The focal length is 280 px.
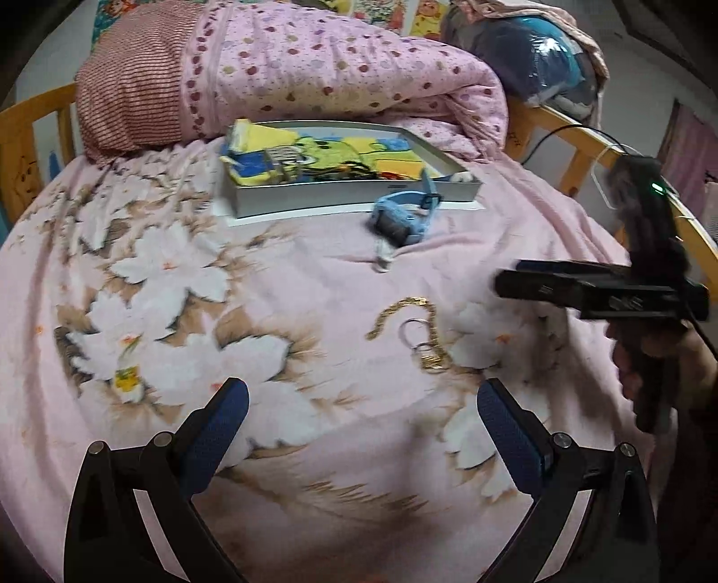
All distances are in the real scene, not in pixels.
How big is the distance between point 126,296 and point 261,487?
167 millimetres

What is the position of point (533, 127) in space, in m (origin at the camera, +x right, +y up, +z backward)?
(0.446, 0.453, -0.499)

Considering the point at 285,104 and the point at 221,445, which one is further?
the point at 285,104

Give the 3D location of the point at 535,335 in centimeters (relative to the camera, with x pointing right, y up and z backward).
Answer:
(15.8, -3.0, -21.3)

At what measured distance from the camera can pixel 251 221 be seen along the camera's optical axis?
24.9 centimetres

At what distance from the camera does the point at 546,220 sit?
0.388 meters

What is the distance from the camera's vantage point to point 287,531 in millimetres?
92

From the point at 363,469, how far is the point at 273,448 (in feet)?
0.152

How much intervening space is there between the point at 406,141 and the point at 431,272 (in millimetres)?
378

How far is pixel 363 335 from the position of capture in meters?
0.183

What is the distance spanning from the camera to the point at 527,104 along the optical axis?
446 millimetres

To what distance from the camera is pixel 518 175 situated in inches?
19.78

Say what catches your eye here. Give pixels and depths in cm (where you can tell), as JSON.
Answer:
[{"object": "pink floral sheet", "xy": [278, 287], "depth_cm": 19.4}, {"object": "rolled polka-dot quilt", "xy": [342, 75], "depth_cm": 34.6}, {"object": "gold chain", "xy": [432, 320]}]

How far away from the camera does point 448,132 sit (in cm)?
50.8

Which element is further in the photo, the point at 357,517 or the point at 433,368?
the point at 433,368

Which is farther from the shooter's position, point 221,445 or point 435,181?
point 435,181

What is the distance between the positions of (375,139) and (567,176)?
47.3 centimetres

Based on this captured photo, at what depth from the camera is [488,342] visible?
20.0cm
